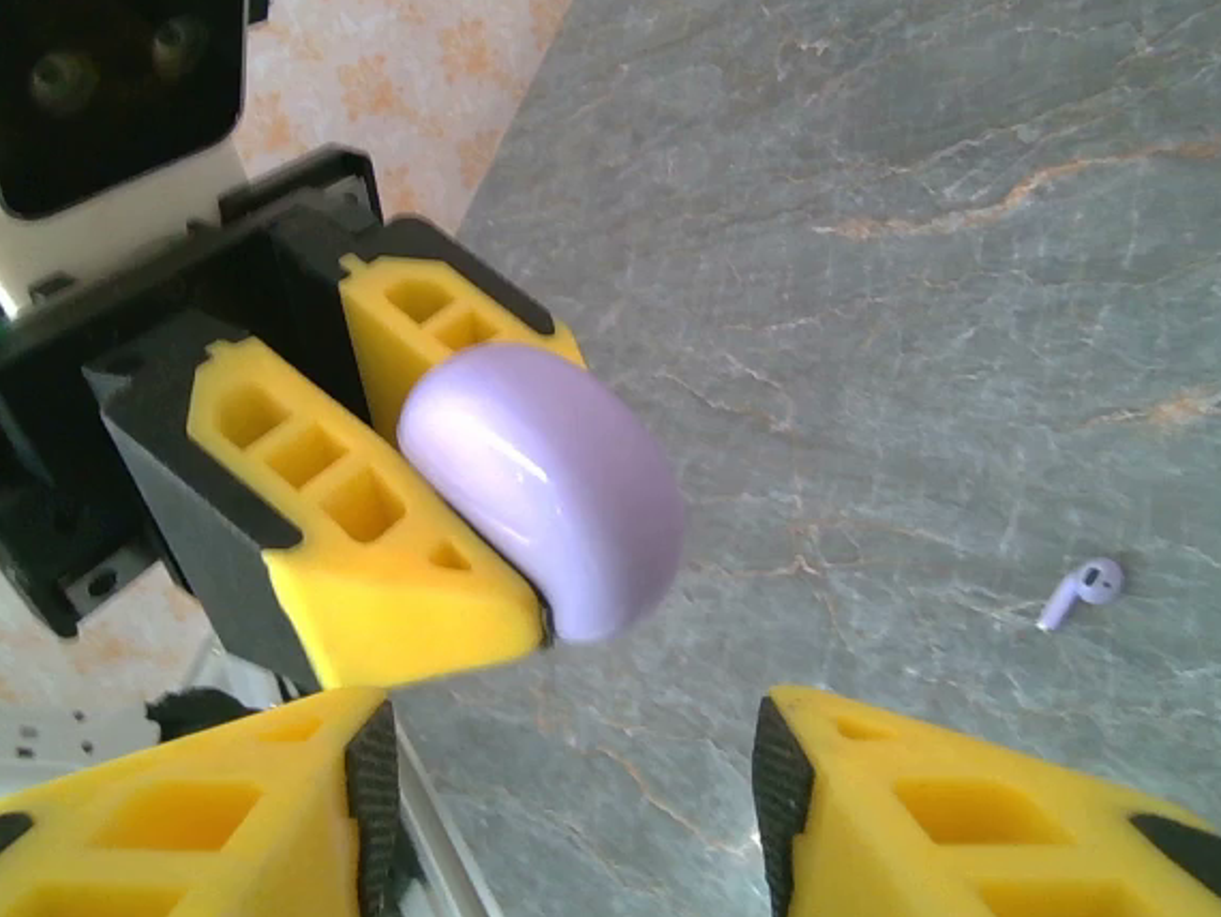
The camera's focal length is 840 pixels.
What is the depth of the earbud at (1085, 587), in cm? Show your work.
True span ≈ 2.7 cm
Opposite edges: (1043, 608), (1120, 571)
Apparent span = √((1120 - 1043)² + (608 - 571)²) = 85 px
Depth = focal length × true span / apparent span = 840 × 2.7 / 85 = 26.7 cm
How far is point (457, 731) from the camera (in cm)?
50.4
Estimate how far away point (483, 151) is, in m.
0.779
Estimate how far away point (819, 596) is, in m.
0.356
